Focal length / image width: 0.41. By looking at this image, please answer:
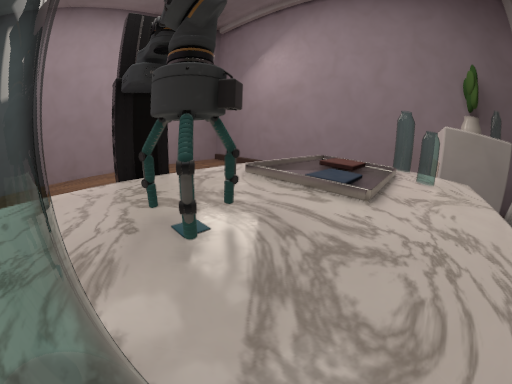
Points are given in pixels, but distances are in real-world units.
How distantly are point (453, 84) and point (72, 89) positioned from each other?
5.149 metres

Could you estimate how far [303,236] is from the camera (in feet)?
0.949

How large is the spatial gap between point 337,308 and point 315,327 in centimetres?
3.1

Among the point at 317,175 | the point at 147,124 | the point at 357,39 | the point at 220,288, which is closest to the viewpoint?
the point at 220,288

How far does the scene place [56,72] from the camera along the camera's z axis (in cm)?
180.5

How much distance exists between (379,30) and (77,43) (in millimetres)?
4437

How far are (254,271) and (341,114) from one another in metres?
2.799

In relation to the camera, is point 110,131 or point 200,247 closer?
point 200,247

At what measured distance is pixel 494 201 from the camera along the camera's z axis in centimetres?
79.1

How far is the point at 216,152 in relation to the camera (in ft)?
14.904

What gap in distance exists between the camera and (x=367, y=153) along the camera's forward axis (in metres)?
2.384

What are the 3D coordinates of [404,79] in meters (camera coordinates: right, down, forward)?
(1.763, -1.336, 1.813)

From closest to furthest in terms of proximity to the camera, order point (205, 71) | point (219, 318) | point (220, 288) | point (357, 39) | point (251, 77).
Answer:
point (219, 318)
point (220, 288)
point (205, 71)
point (357, 39)
point (251, 77)

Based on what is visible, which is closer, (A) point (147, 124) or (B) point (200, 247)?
(B) point (200, 247)

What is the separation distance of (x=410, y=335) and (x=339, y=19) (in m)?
3.402

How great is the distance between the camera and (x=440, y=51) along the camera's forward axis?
1365 mm

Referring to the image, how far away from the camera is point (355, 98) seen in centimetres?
232.4

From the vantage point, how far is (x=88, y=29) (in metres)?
1.902

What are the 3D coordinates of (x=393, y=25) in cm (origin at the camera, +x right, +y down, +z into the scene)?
(172.8, -209.2, 164.8)

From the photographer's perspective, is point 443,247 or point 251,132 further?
point 251,132

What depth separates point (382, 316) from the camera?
0.139 m

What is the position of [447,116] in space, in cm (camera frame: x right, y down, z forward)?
(215.0, -84.8, 156.0)

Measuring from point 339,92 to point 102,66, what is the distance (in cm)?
369.4
